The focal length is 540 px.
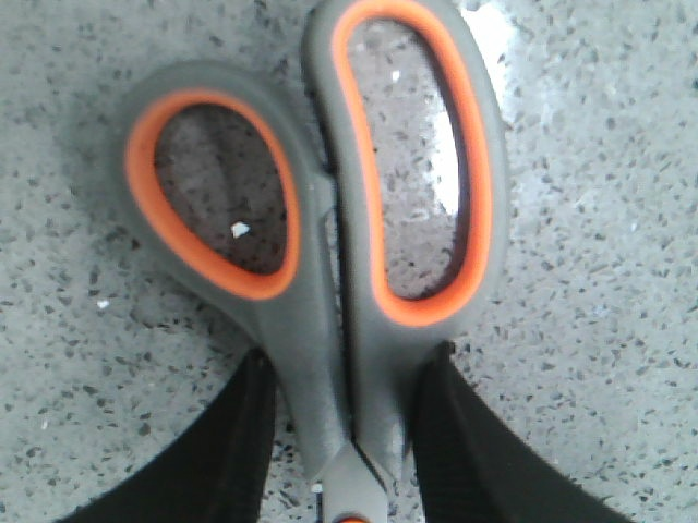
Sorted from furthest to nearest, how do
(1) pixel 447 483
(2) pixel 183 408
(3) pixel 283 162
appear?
(2) pixel 183 408
(3) pixel 283 162
(1) pixel 447 483

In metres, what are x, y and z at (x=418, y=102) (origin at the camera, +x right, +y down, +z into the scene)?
(0.014, -0.029, 0.113)

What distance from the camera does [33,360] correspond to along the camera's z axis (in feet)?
0.410

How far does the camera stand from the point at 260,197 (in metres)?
0.117

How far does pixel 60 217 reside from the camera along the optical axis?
11.8 centimetres

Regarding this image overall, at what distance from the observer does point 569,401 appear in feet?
0.421

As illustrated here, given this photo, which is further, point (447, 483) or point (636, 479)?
point (636, 479)

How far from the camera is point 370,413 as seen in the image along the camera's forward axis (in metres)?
0.117

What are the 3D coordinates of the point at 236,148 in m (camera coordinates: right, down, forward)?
(-0.024, -0.019, 0.115)

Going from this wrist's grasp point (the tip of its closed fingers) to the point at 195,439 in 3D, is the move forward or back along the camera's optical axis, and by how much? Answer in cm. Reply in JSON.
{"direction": "back", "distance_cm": 3.7}

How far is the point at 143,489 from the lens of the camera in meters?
0.066

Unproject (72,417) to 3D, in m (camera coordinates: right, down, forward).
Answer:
(-0.065, 0.042, 0.128)

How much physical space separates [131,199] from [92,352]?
39 mm

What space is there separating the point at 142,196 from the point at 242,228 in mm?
21

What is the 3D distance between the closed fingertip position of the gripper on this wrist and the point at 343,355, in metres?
0.008

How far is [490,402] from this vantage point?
0.128 meters

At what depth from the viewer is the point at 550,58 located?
0.112 m

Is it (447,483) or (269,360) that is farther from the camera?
(269,360)

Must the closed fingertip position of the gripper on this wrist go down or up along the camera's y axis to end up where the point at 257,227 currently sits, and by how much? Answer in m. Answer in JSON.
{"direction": "up", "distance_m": 0.036}

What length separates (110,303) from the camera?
122mm

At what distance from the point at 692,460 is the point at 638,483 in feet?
0.046

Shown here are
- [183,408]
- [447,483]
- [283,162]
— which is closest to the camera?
[447,483]

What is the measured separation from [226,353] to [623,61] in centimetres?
10.7

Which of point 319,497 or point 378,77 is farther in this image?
point 319,497

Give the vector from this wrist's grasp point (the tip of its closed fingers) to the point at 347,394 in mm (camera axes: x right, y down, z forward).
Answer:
(0, 1, 3)

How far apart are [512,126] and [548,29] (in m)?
0.020
